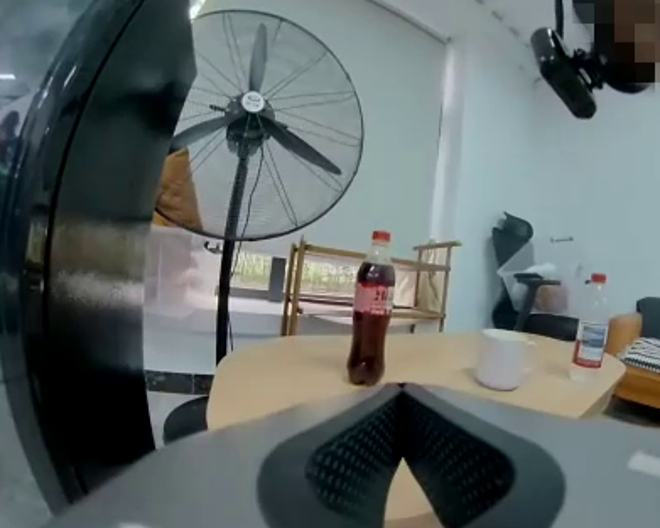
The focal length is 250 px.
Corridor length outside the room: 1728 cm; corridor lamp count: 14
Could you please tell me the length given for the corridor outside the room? The corridor's length is given as 1728 cm.
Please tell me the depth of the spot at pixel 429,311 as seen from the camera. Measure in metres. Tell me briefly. 1.197 metres.
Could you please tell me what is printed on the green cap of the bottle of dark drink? I'm afraid the cap on that bottle is red rather than green.
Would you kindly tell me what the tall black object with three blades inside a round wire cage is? It is a standing fan.
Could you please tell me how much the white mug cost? Sorry, I can't tell.
